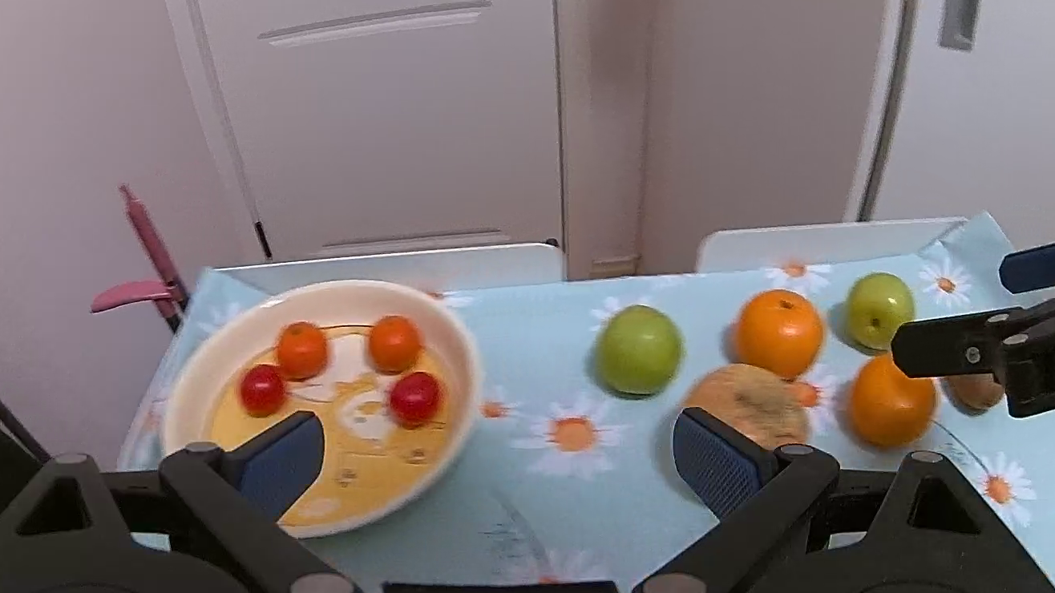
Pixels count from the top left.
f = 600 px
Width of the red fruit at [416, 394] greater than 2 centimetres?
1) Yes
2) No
1
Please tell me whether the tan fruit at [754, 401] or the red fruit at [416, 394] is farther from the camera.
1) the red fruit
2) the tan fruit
1
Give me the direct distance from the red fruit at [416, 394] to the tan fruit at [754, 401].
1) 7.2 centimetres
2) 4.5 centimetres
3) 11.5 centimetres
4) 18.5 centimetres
4
